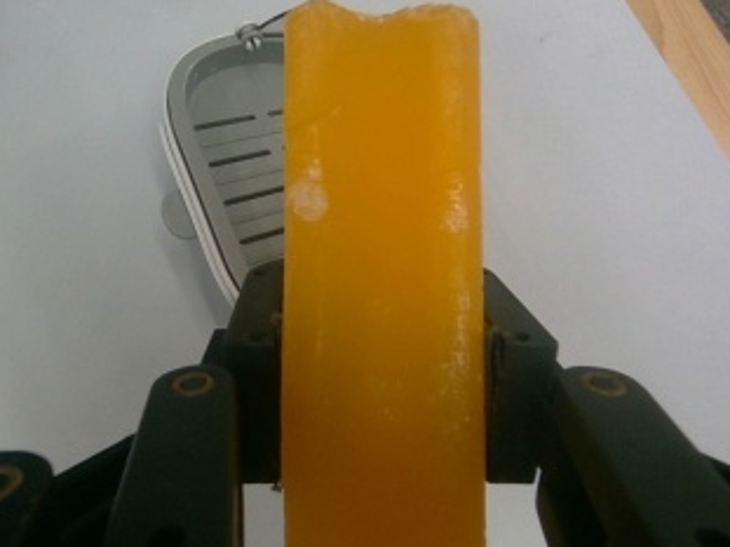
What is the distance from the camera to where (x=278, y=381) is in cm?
7.8

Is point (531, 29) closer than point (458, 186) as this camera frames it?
No

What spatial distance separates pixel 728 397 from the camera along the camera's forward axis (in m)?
0.241

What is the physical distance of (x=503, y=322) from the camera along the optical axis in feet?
0.273

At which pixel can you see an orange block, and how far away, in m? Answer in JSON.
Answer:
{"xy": [381, 285], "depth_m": 0.075}

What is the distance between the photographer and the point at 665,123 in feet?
0.874

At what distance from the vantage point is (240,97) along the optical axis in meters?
0.201

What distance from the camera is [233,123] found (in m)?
0.196

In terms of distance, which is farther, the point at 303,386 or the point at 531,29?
the point at 531,29

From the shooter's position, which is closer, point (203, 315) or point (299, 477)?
point (299, 477)

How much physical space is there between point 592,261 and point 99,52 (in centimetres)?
25.2

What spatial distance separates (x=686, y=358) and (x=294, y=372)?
23.0cm

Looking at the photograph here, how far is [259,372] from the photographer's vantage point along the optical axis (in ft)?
0.255

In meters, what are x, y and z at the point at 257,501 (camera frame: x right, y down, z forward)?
(-0.044, 0.093, 0.204)

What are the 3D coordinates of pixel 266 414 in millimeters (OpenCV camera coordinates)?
(-16, 22, 79)

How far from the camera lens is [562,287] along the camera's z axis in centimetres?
24.1
